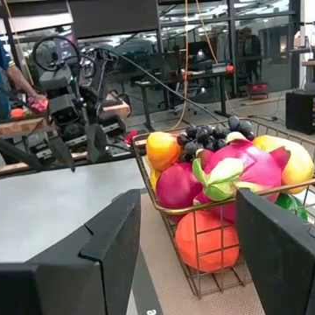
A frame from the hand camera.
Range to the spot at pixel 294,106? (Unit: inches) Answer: 131.9
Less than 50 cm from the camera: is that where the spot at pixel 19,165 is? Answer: No
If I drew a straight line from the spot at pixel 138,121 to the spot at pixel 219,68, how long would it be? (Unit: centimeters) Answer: 146.4
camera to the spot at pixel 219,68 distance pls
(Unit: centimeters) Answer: 416.5
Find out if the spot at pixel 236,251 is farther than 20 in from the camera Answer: No
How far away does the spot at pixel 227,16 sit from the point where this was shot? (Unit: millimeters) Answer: 4406
